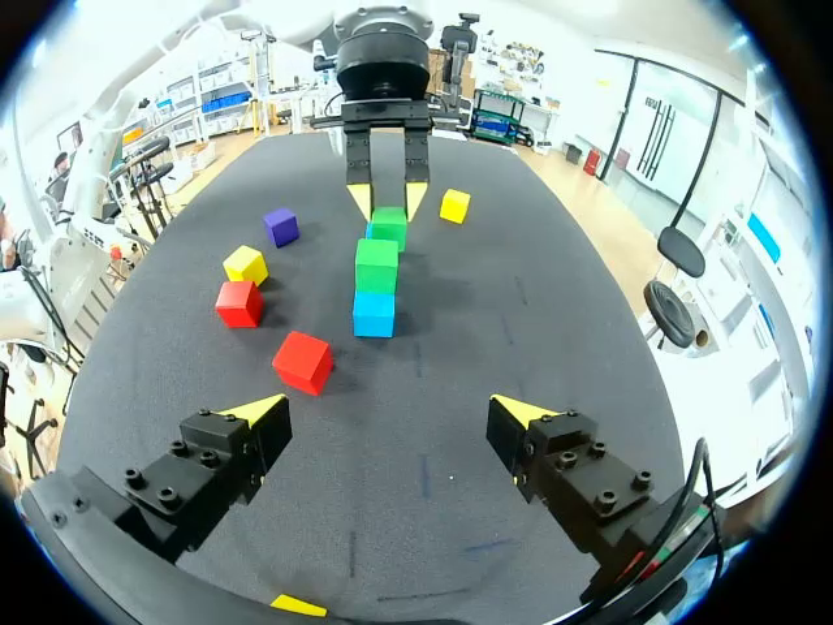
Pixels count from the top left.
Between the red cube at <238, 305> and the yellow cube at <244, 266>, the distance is 45mm.
